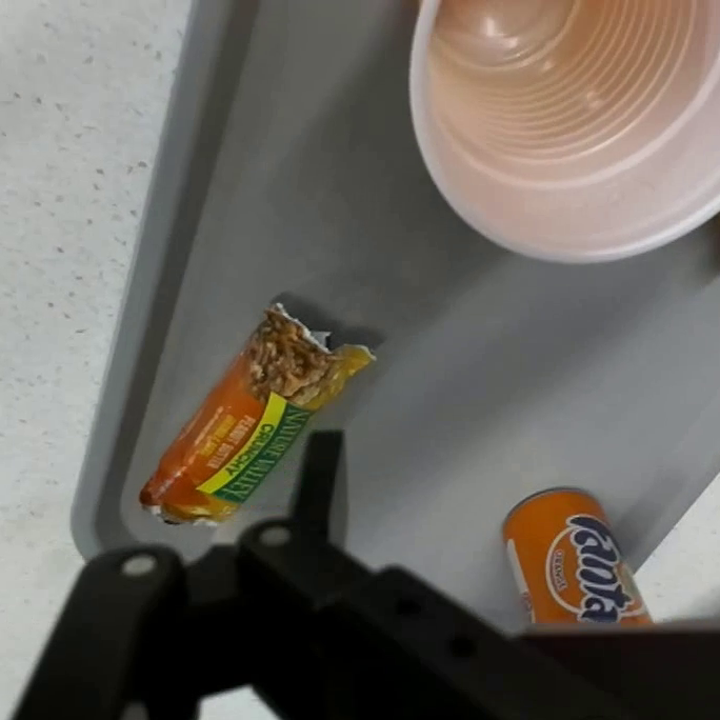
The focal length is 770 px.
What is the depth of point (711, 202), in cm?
19.6
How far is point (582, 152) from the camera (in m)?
0.23
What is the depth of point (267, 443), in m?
0.34
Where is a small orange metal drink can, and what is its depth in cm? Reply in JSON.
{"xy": [572, 557], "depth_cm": 37.4}
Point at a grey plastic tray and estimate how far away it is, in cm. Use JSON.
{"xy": [550, 368], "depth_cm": 36.8}
